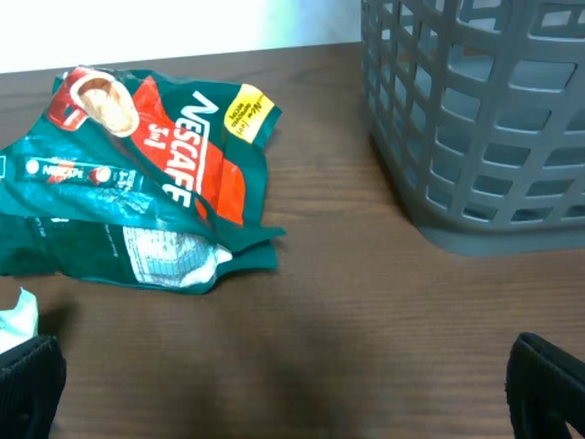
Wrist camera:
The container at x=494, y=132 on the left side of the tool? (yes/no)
No
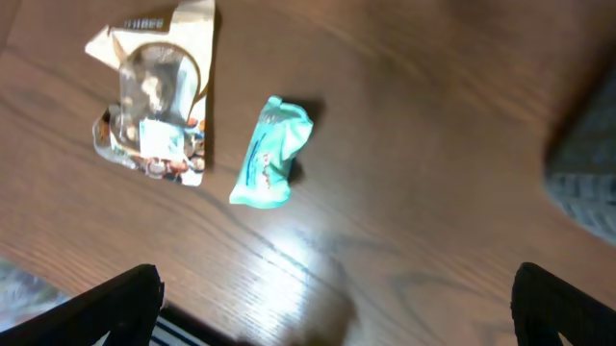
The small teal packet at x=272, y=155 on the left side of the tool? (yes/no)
Yes
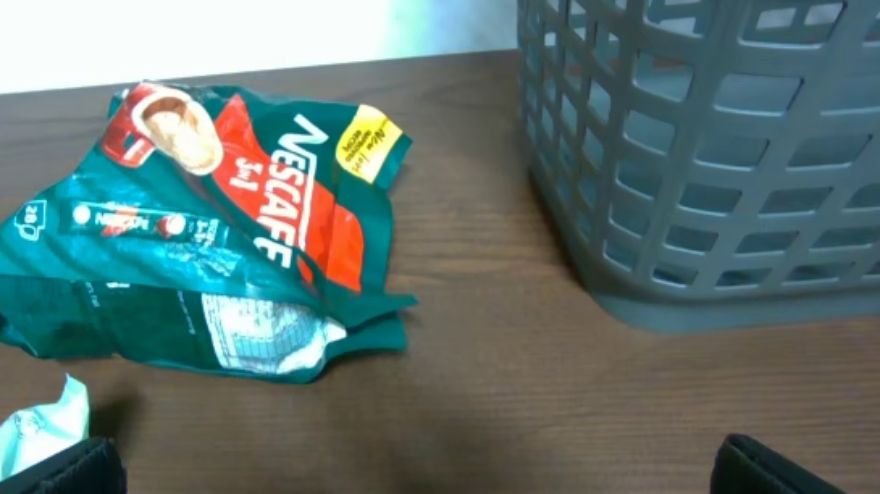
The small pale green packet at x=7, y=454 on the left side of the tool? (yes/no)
Yes
